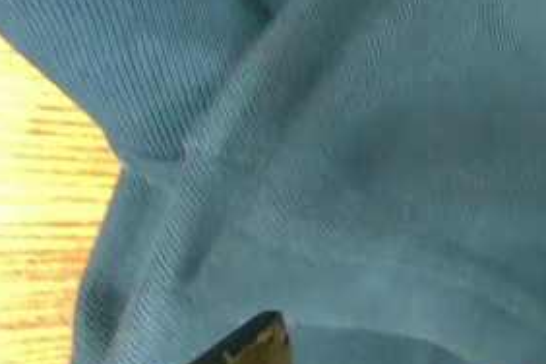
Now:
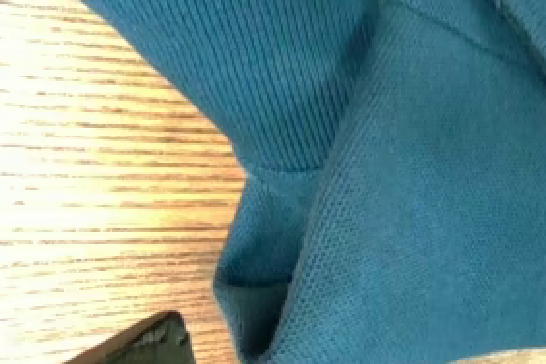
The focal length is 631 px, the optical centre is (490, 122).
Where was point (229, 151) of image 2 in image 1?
[101, 145]
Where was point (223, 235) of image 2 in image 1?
[92, 232]
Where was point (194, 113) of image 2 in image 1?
[62, 103]
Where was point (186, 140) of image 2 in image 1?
[53, 132]
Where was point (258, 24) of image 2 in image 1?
[121, 8]
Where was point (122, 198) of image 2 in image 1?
out of view
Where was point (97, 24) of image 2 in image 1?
out of view
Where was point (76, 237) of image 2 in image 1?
out of view
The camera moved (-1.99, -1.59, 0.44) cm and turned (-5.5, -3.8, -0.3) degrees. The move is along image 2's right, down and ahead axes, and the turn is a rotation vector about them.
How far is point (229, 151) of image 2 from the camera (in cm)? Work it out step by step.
Match in image 1: (101, 145)
Lens distortion: small
Corrected for the turn = (101, 145) rotated by (5.5, 3.8, 0.3) degrees = (156, 83)
Disparity in x = 156 - 229 = -73 px
Pixels from centre = 156 - 490 = -334 px
Depth = (focal length * move right - pixels from centre * move ahead) / disparity = (631 * (-1.99) - (-334) * 0.44) / (-73) = (-1255.69 - (-146.96)) / (-73) = -1108.73 / (-73) = 15.2 cm
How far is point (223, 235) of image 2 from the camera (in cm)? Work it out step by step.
Match in image 1: (92, 232)
Lens distortion: small
Corrected for the turn = (92, 232) rotated by (5.5, 3.8, 0.3) degrees = (152, 166)
Disparity in x = 152 - 223 = -71 px
Pixels from centre = 152 - 490 = -338 px
Depth = (focal length * move right - pixels from centre * move ahead) / disparity = (631 * (-1.99) - (-338) * 0.44) / (-71) = (-1255.69 - (-148.72)) / (-71) = -1106.97 / (-71) = 15.6 cm
